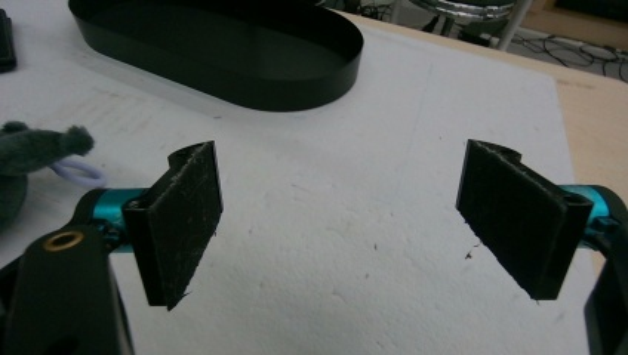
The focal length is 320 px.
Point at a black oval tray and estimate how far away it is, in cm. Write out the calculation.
Position in the image: (264, 53)
Opposite edges: (107, 55), (359, 55)
Size in the image = 359 − 107 = 252 px
Physical size ≈ 23.3 cm
Depth = focal length × physical size / size in the image = 320 × 23.3 / 252 = 29.6 cm
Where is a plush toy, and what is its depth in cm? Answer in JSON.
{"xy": [36, 150], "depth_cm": 15.7}
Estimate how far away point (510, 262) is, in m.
0.09
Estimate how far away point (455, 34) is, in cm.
187.3
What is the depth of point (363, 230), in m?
0.19
